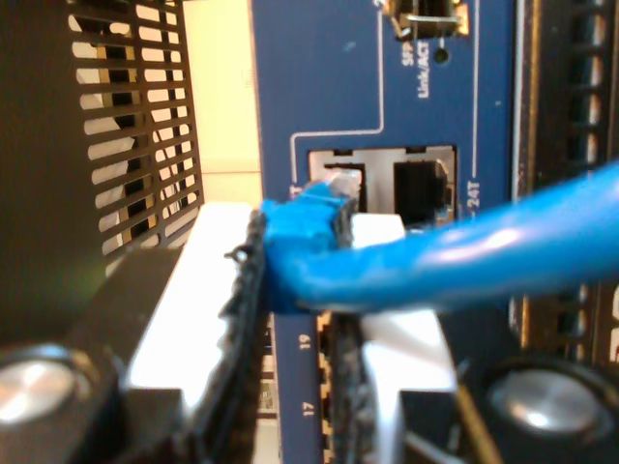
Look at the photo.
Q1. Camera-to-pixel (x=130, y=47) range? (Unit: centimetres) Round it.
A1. Roughly 38 centimetres.

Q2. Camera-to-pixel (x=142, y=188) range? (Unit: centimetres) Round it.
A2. Roughly 39 centimetres.

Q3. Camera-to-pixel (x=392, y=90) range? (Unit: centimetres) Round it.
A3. Roughly 10 centimetres.

